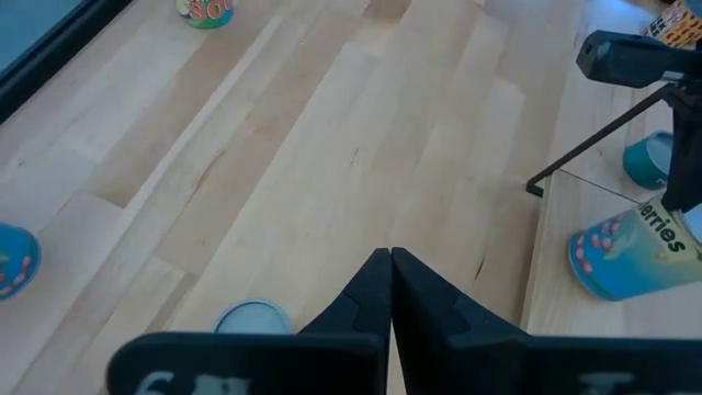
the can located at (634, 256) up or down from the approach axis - down
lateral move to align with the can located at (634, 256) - right: 21 cm
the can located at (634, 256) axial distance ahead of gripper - 15 cm
